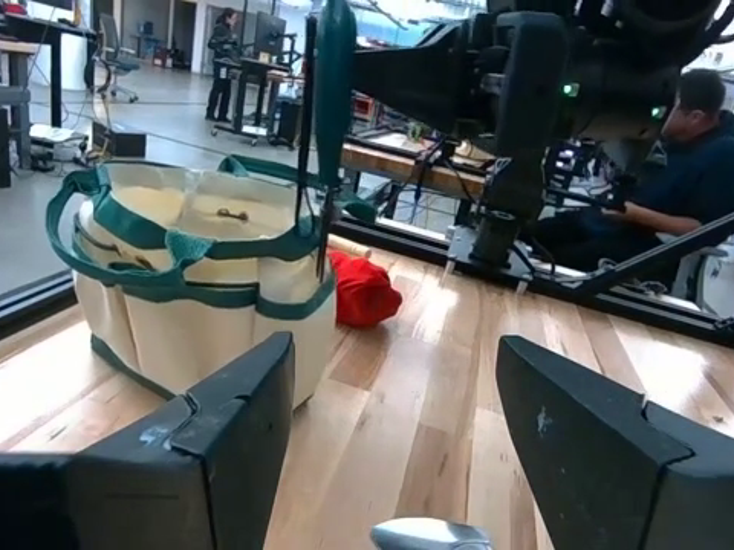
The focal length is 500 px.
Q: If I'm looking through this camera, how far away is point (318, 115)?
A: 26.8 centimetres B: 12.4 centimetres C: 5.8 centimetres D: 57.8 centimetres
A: A
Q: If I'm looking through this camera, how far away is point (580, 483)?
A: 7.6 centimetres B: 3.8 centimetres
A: A
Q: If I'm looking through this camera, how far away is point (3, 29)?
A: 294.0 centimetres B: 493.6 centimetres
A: A
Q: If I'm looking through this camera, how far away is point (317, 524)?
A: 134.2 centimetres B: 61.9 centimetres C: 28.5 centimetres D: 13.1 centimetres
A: C
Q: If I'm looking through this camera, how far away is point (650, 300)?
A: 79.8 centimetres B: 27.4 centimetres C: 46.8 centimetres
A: A
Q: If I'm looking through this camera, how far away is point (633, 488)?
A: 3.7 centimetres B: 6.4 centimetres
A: B
